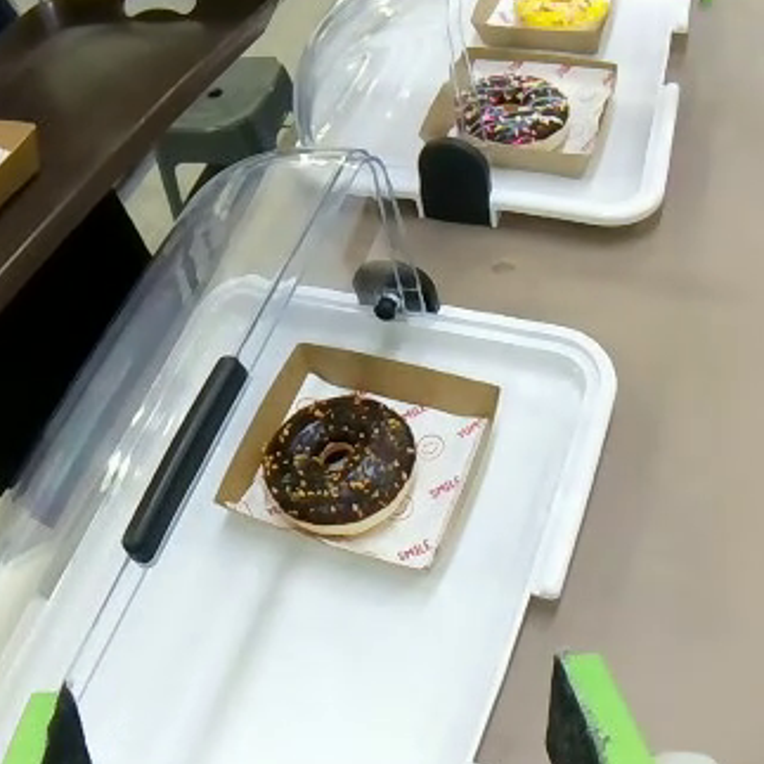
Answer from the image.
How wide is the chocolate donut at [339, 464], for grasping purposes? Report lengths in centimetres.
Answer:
9.2 cm
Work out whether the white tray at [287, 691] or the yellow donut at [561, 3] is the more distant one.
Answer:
the yellow donut
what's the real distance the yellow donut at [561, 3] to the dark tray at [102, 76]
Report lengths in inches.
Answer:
17.1 in
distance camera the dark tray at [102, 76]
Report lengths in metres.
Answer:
0.611 m
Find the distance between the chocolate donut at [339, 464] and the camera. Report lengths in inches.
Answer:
20.2 in
